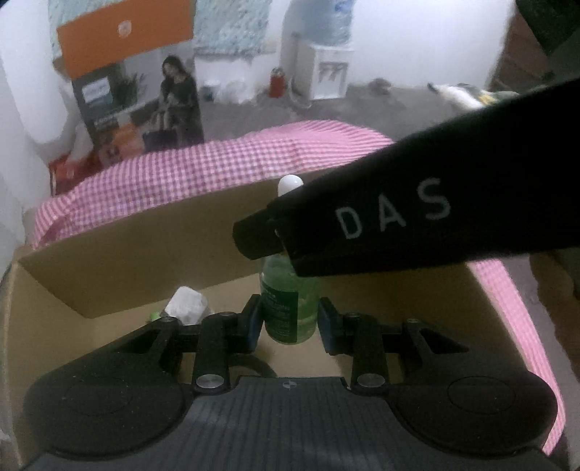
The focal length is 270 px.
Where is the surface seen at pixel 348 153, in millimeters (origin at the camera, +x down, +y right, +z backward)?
(-128, 85, -388)

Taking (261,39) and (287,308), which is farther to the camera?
(261,39)

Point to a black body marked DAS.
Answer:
[392, 214]

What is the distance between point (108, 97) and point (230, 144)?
0.737m

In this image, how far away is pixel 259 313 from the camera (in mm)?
127

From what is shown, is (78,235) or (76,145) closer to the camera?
(78,235)

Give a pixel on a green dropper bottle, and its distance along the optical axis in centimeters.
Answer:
(288, 308), 12.2 centimeters

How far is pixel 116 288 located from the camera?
0.209m

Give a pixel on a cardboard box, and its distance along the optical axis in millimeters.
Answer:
(145, 246), 192 millimeters

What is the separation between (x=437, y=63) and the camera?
1744 millimetres

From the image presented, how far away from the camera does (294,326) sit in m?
0.129

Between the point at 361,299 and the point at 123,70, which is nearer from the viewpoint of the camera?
the point at 361,299

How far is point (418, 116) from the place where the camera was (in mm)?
1599

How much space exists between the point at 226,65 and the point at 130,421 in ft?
5.785

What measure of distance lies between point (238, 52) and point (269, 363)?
1688 mm

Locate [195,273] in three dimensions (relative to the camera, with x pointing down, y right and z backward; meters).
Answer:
(0.031, -0.088, -0.237)

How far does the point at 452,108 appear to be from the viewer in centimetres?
51.3

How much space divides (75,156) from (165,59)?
642 millimetres

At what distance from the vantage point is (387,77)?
176.8 cm

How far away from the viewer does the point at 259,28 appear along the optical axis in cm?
125.0
